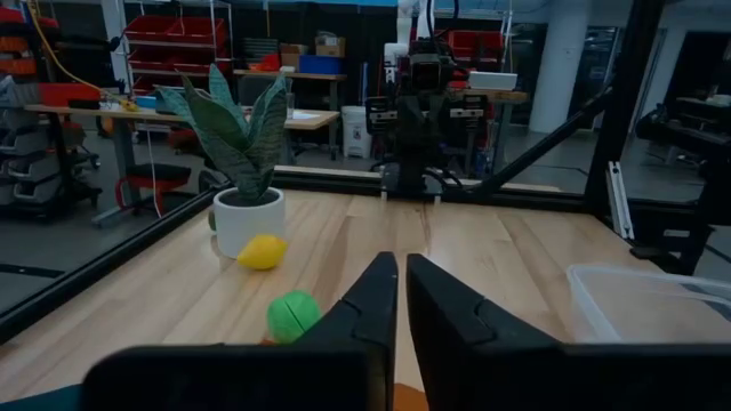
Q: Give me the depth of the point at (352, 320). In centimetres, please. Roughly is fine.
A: It's 7 centimetres away.
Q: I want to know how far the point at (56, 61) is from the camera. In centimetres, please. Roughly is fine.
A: Estimated at 250 centimetres.
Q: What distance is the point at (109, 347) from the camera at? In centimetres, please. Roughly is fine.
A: It's about 33 centimetres away.
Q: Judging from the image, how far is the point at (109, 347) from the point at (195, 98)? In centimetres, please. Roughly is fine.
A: It's about 26 centimetres.
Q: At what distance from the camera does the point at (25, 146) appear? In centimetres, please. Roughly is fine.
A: I'd estimate 251 centimetres.
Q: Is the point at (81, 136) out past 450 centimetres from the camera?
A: no
